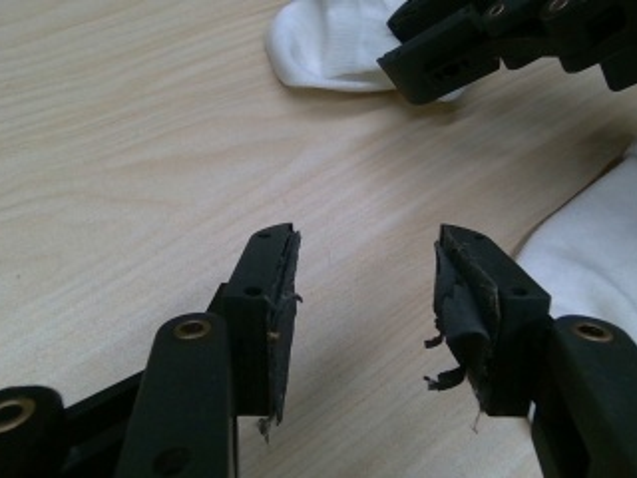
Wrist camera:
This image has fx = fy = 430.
**Depth to the spot at column 196, row 30, please.
A: 20.2 centimetres B: 62.6 centimetres C: 35.6 centimetres**
A

**For the spot at column 552, row 417 and the folded sock seen at column 333, row 46, whose distance to the camera is larger?
A: the spot at column 552, row 417 B: the folded sock seen at column 333, row 46**
B

**Note to self: check how much farther the spot at column 331, row 220 is from the camera than the spot at column 468, row 349.
A: 14.9 centimetres B: 27.4 centimetres C: 8.1 centimetres**
C

**Let me know the depth of the spot at column 566, row 423.
A: 6.6 centimetres B: 22.0 centimetres C: 3.6 centimetres D: 12.1 centimetres**
A

**Can you tell how far the spot at column 74, row 238 is from the camera?
A: 14.1 centimetres B: 20.8 centimetres C: 9.6 centimetres D: 6.5 centimetres**
A

**Please estimate how far the folded sock seen at column 333, row 46 lies from the spot at column 552, row 417.
A: 10.4 centimetres B: 16.6 centimetres**
B

